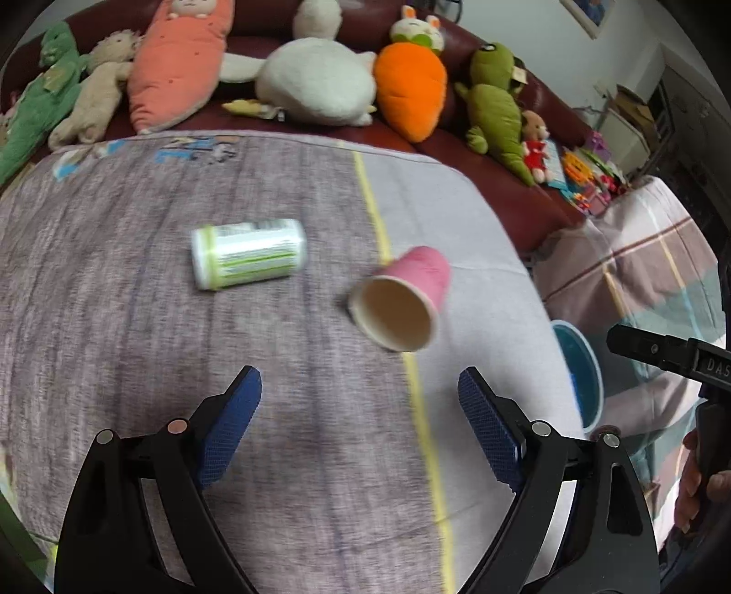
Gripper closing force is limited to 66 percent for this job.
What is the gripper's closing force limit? 66 percent
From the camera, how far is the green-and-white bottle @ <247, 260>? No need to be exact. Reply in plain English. Estimated at 20 cm.
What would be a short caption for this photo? Gripper facing a tipped cup and a container
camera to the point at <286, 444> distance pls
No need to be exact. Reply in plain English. Depth: 18 cm.
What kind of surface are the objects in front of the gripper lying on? A grey cloth with a yellow stripe
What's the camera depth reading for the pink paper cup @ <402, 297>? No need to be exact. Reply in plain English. I'd say 21 cm.
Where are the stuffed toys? The stuffed toys are lined up on a dark red sofa behind the cloth-covered surface.
